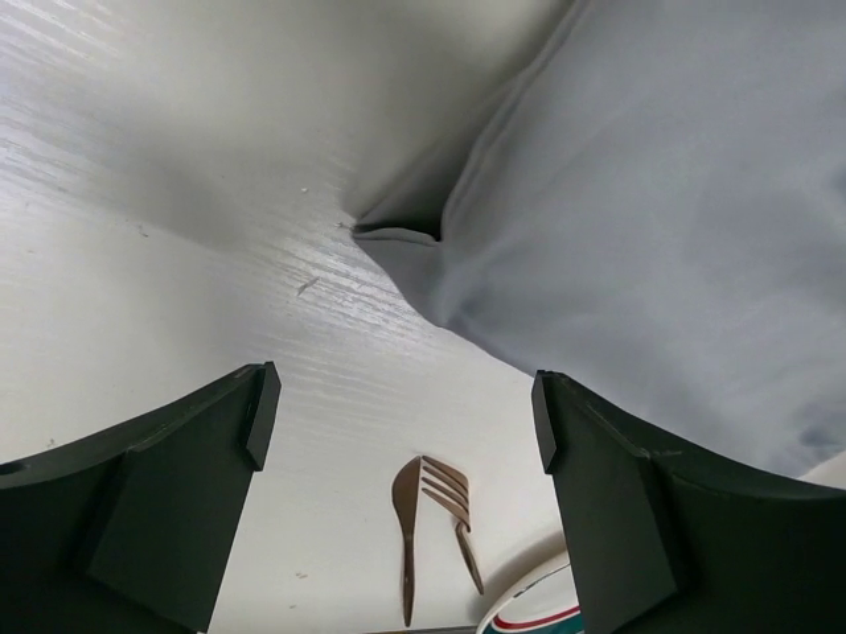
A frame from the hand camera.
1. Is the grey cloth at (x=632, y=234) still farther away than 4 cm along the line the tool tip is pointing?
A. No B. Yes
B
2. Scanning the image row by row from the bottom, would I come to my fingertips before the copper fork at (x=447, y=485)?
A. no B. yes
A
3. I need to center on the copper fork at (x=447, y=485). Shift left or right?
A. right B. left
A
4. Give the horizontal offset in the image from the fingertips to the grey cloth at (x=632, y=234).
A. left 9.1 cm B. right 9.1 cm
B
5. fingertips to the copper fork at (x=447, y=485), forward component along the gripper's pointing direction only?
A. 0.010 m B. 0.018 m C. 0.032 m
C
